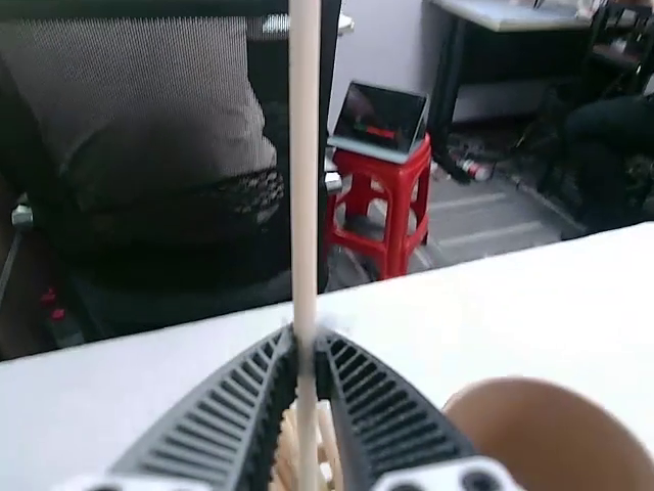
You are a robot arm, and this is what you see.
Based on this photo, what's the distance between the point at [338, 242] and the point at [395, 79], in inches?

33.4

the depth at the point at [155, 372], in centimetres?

39.5

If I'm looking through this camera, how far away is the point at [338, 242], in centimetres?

138.6

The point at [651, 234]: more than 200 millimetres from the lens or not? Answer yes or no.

yes

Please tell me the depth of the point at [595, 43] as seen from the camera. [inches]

58.4

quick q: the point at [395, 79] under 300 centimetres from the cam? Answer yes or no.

yes

